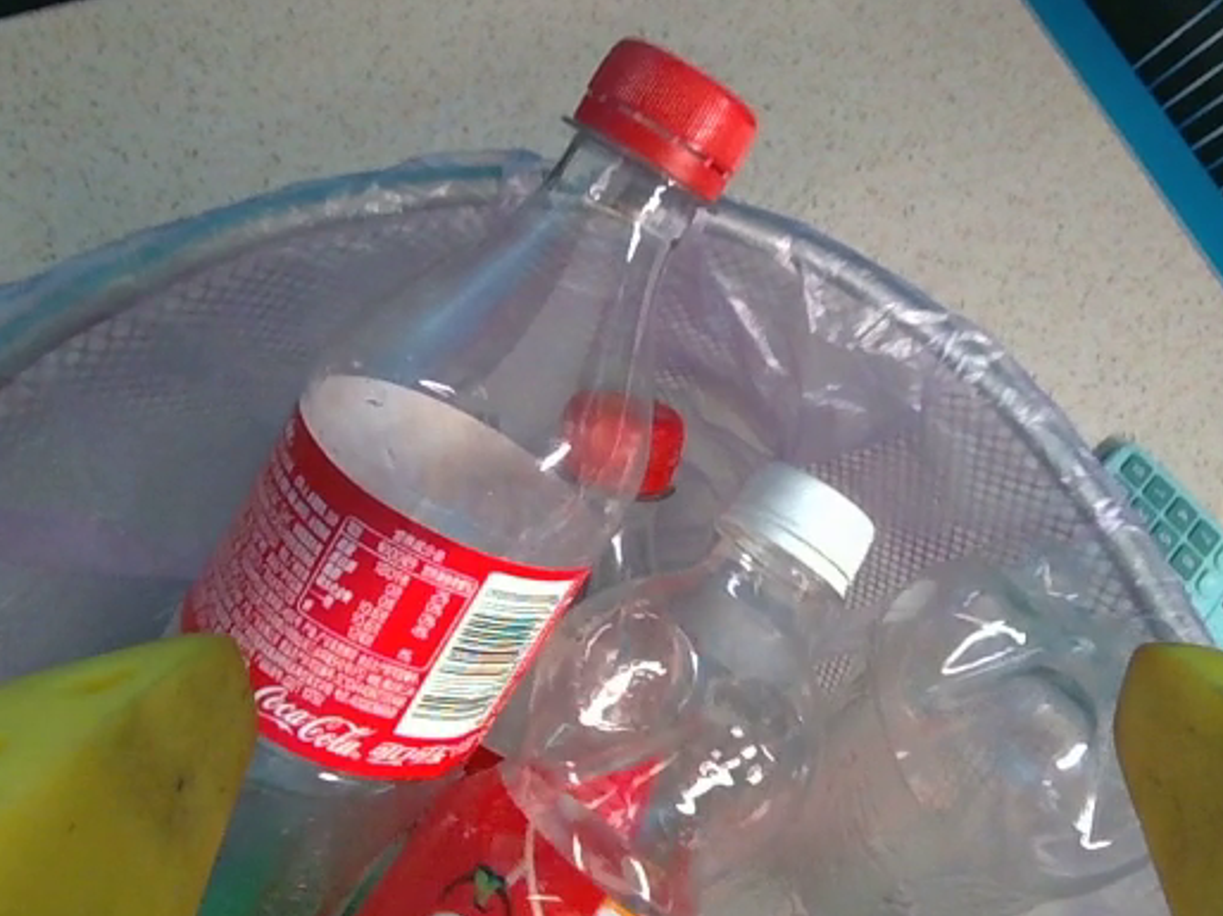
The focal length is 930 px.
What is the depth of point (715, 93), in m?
0.15
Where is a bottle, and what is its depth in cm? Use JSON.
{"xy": [448, 481], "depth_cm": 15.0}
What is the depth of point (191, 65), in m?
0.45
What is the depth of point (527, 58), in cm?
51.6
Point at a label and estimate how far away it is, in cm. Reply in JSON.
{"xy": [386, 636], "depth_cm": 14.8}
